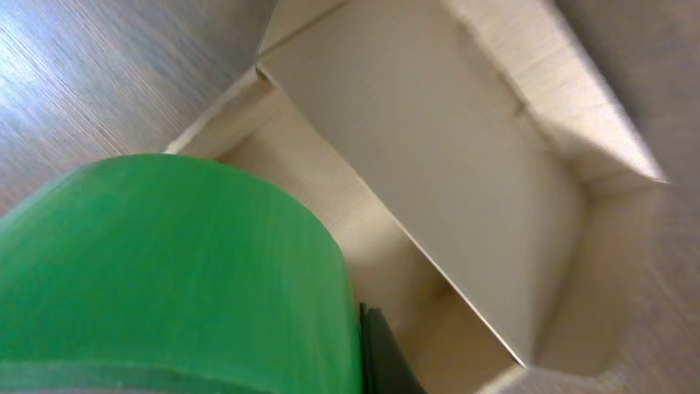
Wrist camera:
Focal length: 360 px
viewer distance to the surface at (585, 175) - 23.5 centimeters.
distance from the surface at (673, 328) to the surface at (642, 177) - 15.3 centimeters.
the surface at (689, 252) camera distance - 26.4 centimeters.
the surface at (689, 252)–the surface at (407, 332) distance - 22.0 centimeters.
